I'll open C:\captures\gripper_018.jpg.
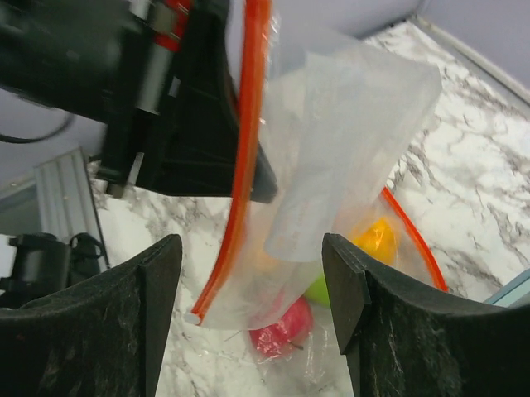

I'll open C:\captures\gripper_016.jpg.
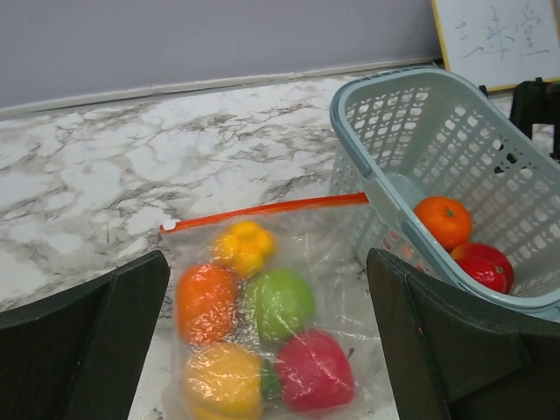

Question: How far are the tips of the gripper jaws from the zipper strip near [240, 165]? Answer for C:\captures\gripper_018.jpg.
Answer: around 4.4 centimeters

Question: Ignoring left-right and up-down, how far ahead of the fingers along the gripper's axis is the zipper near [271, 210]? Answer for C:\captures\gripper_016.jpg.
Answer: around 19.3 centimeters

